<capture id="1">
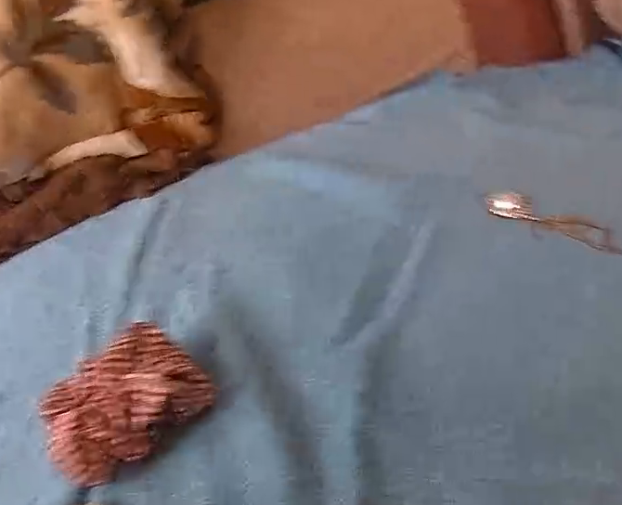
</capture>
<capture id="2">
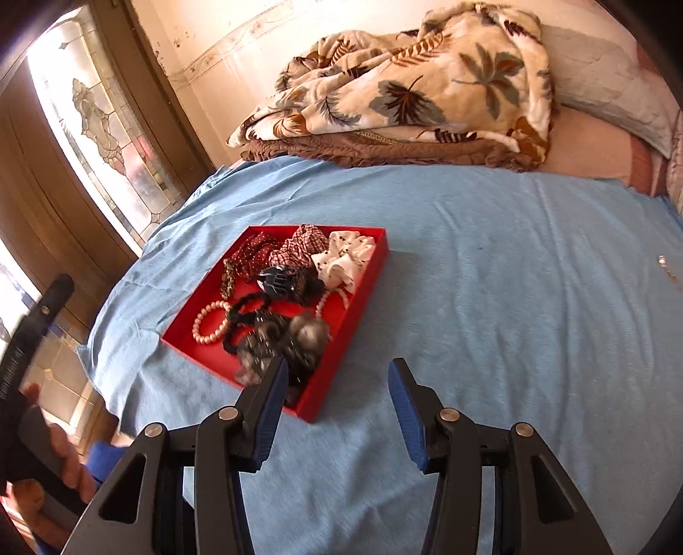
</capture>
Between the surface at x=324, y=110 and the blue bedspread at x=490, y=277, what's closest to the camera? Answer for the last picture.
Between the surface at x=324, y=110 and the blue bedspread at x=490, y=277, the one closer to the camera is the blue bedspread at x=490, y=277.
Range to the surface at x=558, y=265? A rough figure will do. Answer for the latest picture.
The distance from the camera to the surface at x=558, y=265 is 9 in.
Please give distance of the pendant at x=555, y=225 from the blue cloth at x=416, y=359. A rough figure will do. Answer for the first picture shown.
In the real scene, the pendant at x=555, y=225 and the blue cloth at x=416, y=359 are separated by 5 in, point to point.
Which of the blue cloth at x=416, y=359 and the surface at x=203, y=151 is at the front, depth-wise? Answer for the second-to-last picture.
Between the blue cloth at x=416, y=359 and the surface at x=203, y=151, the lens is nearest to the blue cloth at x=416, y=359.
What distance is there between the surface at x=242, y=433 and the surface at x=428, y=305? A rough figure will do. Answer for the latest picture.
A string stretched from the surface at x=242, y=433 to the surface at x=428, y=305 would measure 9 in.
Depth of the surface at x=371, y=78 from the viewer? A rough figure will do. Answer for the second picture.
The z-distance from the camera to the surface at x=371, y=78 is 16 in.
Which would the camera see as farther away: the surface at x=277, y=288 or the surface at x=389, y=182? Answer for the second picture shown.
Comparing the surface at x=389, y=182 and the surface at x=277, y=288, the more distant object is the surface at x=389, y=182.
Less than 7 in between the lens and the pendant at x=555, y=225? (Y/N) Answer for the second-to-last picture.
N
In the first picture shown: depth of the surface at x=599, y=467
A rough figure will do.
The depth of the surface at x=599, y=467 is 7 in.
